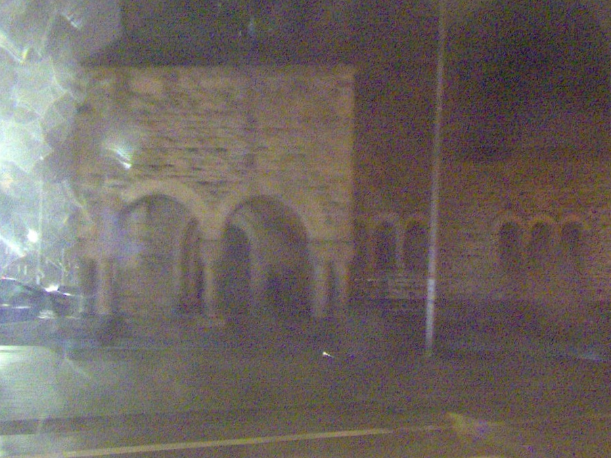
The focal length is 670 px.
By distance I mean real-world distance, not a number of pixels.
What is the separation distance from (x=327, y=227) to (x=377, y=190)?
779cm

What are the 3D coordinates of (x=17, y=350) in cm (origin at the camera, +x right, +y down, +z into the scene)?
(-572, 230, 1255)

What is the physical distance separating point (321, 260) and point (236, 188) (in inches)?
108

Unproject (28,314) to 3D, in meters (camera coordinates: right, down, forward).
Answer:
(-8.27, 2.42, 18.97)

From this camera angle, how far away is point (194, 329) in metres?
15.2

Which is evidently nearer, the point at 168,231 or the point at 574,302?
the point at 168,231

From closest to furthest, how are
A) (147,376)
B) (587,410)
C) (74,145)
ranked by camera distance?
(587,410) < (147,376) < (74,145)

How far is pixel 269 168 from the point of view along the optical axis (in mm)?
16804

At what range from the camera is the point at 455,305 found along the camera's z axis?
24.0 meters

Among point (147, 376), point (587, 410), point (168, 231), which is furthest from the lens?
point (168, 231)

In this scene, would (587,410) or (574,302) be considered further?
(574,302)

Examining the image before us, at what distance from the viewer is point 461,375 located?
11.4 metres

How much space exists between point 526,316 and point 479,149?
5825 mm

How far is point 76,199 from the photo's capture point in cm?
1632

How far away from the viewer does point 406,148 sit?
80.1 ft

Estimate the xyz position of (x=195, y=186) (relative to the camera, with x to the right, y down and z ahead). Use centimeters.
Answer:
(-279, -103, 1663)

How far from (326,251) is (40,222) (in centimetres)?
1831

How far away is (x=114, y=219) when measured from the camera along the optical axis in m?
16.5

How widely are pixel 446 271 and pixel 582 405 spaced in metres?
14.6

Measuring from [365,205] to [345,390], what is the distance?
48.6 ft

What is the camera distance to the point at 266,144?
55.2ft

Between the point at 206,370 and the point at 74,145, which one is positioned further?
the point at 74,145

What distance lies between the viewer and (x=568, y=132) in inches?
1006
